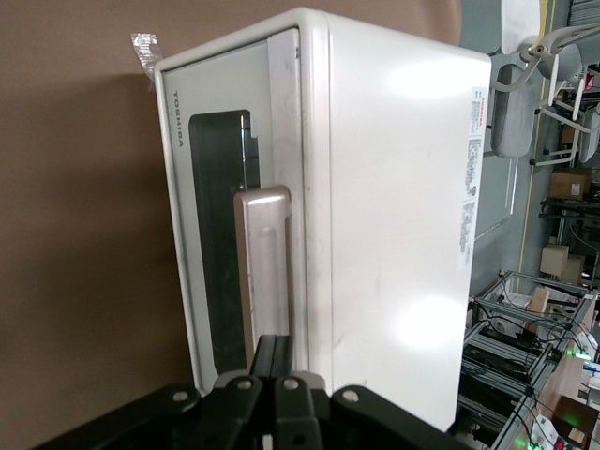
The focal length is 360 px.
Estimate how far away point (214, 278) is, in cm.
28.2
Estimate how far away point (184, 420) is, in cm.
8.3
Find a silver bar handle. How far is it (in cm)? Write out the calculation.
Position in the image: (261, 210)
Edges: (240, 278), (286, 275)
Apparent span = sqrt((286 - 240)^2 + (278 - 275)^2) = 46 px
Real span ≈ 2.4 cm
Distance = focal length * real span / apparent span = 360 * 2.4 / 46 = 18.8 cm
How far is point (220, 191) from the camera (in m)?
0.246
